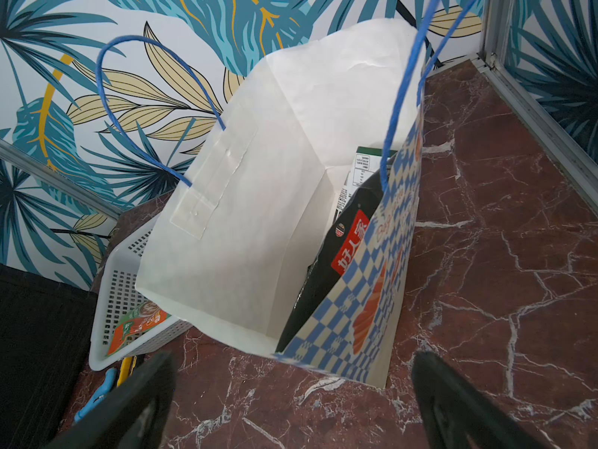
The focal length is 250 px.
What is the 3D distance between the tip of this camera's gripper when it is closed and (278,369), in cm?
35.1

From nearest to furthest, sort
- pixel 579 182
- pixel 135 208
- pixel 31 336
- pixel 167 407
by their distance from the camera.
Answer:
pixel 167 407
pixel 579 182
pixel 31 336
pixel 135 208

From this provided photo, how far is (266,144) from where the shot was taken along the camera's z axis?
346 millimetres

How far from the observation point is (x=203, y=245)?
0.918 feet

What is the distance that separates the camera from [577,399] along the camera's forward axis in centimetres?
26.7

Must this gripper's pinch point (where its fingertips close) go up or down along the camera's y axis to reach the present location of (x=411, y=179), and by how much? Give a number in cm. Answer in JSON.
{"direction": "up", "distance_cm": 8.2}

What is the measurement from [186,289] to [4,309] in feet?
1.769

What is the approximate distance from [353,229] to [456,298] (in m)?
0.256

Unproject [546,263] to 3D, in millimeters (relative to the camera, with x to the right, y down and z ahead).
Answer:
(311, 46, 326)

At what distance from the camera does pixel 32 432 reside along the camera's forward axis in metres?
0.500

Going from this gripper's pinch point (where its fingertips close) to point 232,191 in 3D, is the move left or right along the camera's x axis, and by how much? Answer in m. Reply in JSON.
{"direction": "left", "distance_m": 0.082}

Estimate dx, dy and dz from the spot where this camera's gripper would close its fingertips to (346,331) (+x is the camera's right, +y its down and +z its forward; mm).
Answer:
(33, 16, 72)

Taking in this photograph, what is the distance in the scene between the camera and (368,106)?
0.310 metres

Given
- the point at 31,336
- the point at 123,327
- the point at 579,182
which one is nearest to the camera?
the point at 579,182

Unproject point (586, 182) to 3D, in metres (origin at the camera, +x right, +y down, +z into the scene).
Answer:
(0.403, -0.055, 0.363)

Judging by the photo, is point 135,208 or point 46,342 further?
point 135,208

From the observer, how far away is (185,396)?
1.480ft

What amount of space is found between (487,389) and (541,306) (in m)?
0.112

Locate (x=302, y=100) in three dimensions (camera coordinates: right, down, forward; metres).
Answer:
(0.004, -0.155, 0.338)

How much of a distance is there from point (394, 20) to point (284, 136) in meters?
0.188

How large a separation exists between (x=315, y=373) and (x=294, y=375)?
35 mm

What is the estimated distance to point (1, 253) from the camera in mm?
639

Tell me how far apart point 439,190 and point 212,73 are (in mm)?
533

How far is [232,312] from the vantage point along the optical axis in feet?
1.010

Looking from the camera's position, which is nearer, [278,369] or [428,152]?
[278,369]

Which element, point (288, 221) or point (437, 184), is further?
point (437, 184)

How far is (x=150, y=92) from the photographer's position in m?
0.597
